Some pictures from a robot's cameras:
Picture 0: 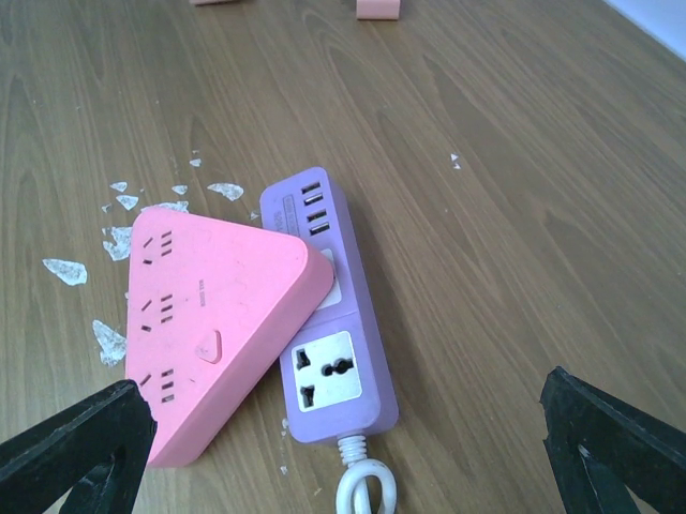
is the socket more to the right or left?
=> left
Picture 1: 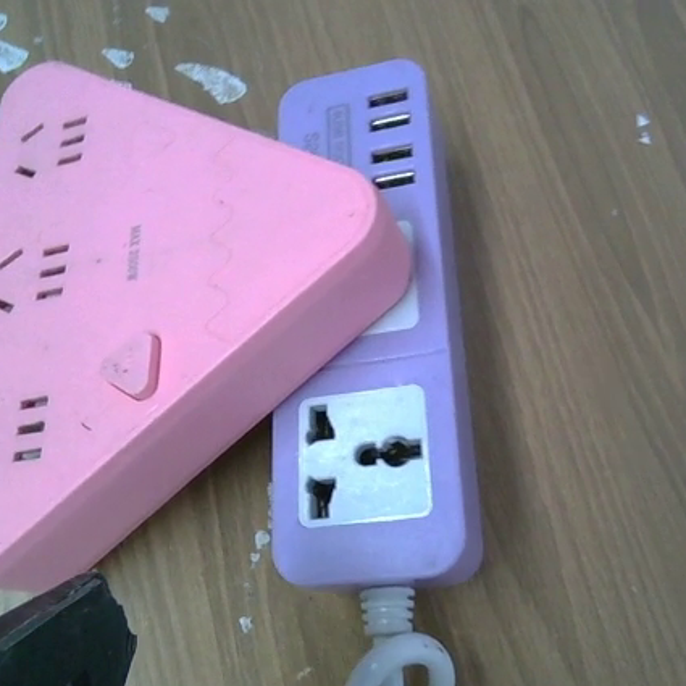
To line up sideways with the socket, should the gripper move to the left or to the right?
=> left
